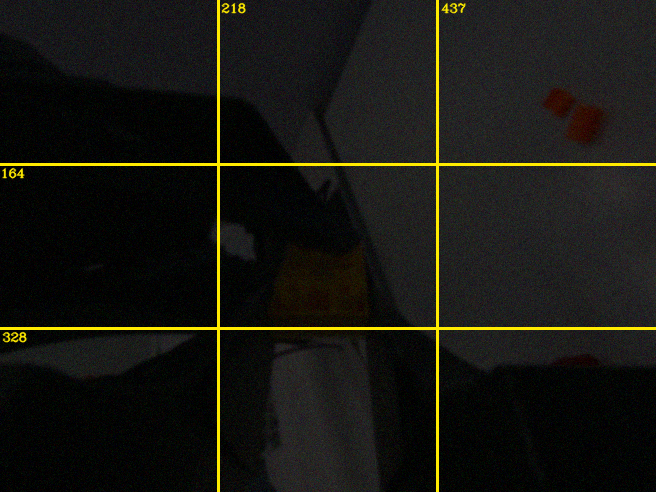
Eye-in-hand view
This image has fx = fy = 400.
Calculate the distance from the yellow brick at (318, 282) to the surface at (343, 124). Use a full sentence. The yellow brick at (318, 282) and the surface at (343, 124) sit about 53.3 centimetres from each other.
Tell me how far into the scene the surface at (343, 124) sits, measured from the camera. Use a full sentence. Along the camera's viewing axis, the surface at (343, 124) is 63.1 centimetres out.
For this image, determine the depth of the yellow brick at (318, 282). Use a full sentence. The distance from the camera to the yellow brick at (318, 282) comes out to 13.8 centimetres.
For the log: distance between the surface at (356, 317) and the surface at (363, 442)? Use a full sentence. The actual distance between the surface at (356, 317) and the surface at (363, 442) is close to 51.0 centimetres.
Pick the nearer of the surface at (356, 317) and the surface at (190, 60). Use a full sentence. Of the surface at (356, 317) and the surface at (190, 60), the lower depth value goes to the surface at (356, 317).
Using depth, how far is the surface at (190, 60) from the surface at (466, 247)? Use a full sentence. The 3D distance between the surface at (190, 60) and the surface at (466, 247) comes to 50.0 centimetres.
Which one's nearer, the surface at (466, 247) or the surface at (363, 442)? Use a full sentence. Of the surface at (363, 442) and the surface at (466, 247), the one nearer the lens is the surface at (466, 247).
